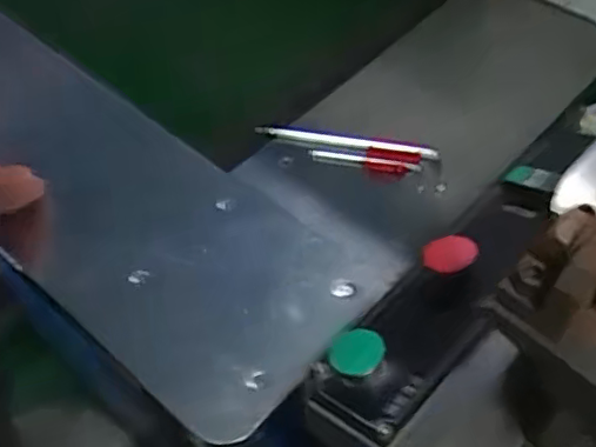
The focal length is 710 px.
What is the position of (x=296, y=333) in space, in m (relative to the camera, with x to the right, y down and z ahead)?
(-0.001, 0.107, 0.685)

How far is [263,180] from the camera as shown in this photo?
2.590ft

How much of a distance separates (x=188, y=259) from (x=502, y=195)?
334mm

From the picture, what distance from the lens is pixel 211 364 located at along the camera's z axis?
673 mm

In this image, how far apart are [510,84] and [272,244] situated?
408mm

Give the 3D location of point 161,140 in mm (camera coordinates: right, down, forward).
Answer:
(-158, -96, 817)

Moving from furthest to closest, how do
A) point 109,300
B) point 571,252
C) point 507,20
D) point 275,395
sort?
point 507,20 > point 109,300 > point 275,395 > point 571,252

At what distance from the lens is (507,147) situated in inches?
36.21

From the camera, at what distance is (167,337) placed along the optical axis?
0.692 metres

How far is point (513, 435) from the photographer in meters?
0.454

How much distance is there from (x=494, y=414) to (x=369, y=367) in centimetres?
8.8

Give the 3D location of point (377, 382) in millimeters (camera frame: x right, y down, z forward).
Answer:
(60, 120, 533)

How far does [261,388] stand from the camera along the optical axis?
65.3cm

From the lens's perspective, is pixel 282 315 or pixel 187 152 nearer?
pixel 282 315

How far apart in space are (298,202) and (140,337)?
0.218 meters

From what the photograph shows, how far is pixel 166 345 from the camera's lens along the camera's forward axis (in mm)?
687

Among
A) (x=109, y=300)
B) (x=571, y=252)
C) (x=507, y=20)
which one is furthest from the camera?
(x=507, y=20)

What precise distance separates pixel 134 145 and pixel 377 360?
44.6cm

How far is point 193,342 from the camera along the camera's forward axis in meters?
0.688

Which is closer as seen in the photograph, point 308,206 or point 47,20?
point 308,206

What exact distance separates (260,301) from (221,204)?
0.414ft

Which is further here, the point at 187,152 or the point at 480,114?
the point at 480,114

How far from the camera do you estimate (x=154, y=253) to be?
2.460 feet
